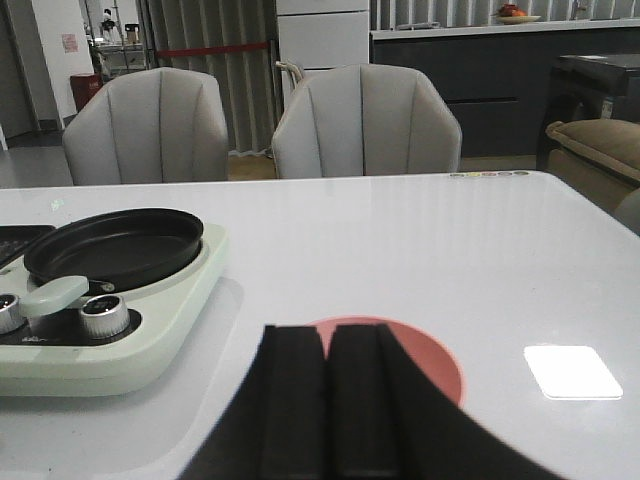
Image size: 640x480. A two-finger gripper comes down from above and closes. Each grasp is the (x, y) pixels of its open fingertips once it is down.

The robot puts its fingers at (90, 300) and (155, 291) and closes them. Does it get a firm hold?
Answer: No

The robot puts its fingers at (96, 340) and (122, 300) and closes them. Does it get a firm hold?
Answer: Yes

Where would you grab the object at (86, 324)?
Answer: [[67, 332], [142, 308]]

